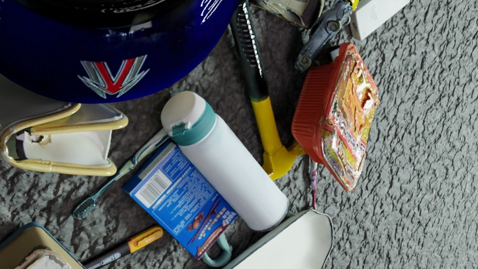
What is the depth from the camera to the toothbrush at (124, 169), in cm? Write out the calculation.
Opposite edges: (74, 217), (166, 133)
Actual size parallel to the image plane ≈ 15.3 cm
Size in pixels = √((166 − 74)² + (217 − 133)²) = 125 px
Focal length ≈ 610 px
Distance = focal length × actual size / size in pixels = 610 × 15.3 / 125 = 74.7 cm
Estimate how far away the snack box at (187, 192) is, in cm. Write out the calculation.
Opposite edges: (144, 163), (220, 235)
Actual size parallel to the image plane ≈ 13.7 cm
Size in pixels = √((220 − 144)² + (235 − 163)²) = 105 px
Distance = focal length × actual size / size in pixels = 610 × 13.7 / 105 = 79.6 cm
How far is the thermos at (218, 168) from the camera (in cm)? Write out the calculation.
Opposite edges: (169, 99), (280, 221)
Actual size parallel to the image plane ≈ 21.3 cm
Size in pixels = √((280 − 169)² + (221 − 99)²) = 165 px
Distance = focal length × actual size / size in pixels = 610 × 21.3 / 165 = 78.7 cm
